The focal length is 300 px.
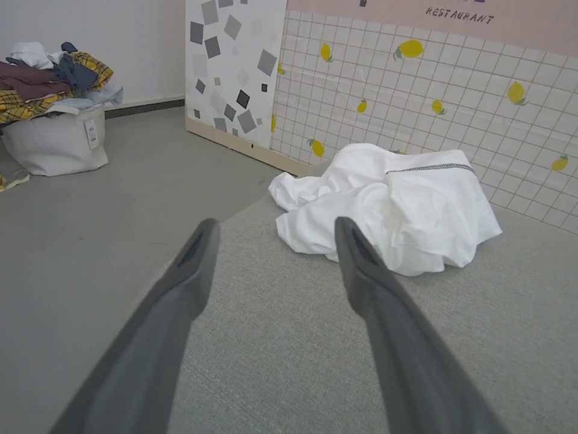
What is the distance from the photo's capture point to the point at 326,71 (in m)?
1.040

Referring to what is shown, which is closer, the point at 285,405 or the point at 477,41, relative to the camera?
the point at 285,405

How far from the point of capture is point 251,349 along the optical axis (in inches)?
9.55

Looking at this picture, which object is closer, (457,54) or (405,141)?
(457,54)

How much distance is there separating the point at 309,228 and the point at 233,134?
1.163m

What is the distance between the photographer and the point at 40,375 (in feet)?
1.714

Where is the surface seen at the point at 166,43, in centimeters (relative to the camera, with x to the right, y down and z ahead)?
(-70.3, -99.9, 160.0)

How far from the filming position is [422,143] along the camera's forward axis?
98.6cm

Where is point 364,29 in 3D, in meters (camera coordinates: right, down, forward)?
(0.241, -0.597, 0.926)

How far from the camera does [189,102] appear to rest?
1.403 metres

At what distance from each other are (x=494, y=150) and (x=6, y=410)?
1306mm

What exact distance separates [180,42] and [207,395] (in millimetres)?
1949

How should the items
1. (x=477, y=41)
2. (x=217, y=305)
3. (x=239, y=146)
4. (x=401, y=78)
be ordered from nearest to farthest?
(x=217, y=305)
(x=477, y=41)
(x=401, y=78)
(x=239, y=146)

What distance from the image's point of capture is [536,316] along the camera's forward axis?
0.969 ft

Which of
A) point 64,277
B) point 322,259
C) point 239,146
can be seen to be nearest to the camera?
point 322,259

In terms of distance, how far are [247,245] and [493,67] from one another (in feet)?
2.913

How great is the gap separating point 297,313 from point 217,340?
0.076 metres

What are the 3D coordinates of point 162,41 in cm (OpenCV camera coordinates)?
(-71.5, -100.0, 157.7)

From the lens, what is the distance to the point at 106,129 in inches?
58.53

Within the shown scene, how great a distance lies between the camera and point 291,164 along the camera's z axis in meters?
1.283

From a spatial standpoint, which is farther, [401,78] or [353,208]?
[401,78]

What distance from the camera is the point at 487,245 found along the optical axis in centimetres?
38.6

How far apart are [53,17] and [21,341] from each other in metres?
1.369
